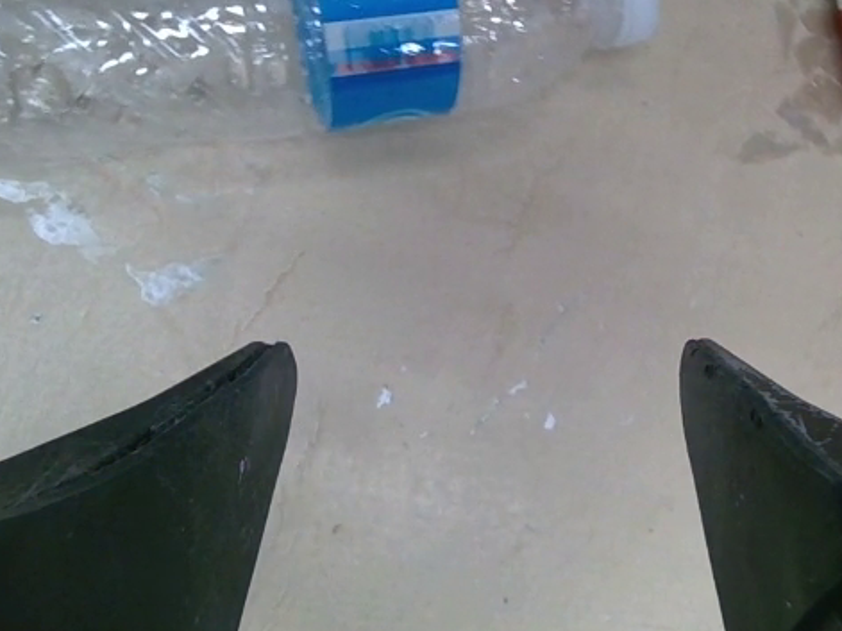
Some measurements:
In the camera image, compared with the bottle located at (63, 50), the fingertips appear lower.
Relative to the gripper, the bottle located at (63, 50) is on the left.
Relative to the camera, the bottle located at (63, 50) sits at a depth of 23.6 cm.
